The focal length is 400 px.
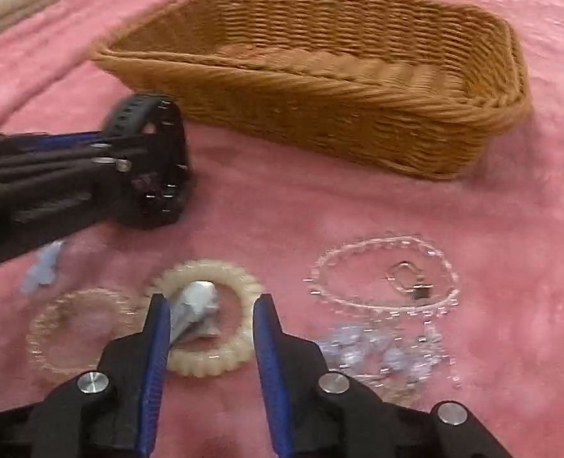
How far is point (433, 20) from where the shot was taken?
27.5 centimetres

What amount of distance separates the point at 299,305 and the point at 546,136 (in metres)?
0.217

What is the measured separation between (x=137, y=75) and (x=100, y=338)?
162 millimetres

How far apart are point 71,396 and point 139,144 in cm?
12.6

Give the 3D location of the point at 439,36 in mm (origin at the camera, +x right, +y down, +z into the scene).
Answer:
(135, -152, 279)

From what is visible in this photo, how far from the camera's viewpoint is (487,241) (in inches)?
7.01

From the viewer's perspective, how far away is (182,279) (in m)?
0.168

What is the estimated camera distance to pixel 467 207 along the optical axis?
0.637 feet

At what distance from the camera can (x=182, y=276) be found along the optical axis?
16.9 centimetres

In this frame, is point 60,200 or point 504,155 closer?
point 60,200

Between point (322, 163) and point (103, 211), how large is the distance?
0.146m

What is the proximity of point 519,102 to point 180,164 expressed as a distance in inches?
6.91

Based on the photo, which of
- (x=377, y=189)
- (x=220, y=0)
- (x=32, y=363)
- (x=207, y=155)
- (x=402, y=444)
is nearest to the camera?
(x=402, y=444)

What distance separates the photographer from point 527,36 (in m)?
0.362

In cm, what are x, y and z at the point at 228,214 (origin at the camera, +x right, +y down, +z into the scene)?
(-2.7, -0.8, 20.4)

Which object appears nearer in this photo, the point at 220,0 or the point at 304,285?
the point at 304,285

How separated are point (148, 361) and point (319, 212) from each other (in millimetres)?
131

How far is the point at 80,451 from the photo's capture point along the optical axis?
0.055 metres

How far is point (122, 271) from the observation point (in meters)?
0.182

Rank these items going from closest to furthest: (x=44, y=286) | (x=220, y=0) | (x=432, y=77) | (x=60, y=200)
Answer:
(x=60, y=200)
(x=44, y=286)
(x=432, y=77)
(x=220, y=0)

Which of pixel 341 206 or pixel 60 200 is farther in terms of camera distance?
pixel 341 206

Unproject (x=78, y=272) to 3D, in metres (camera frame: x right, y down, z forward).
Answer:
(-0.102, 0.023, 0.182)

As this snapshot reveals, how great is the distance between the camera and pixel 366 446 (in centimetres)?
6.5
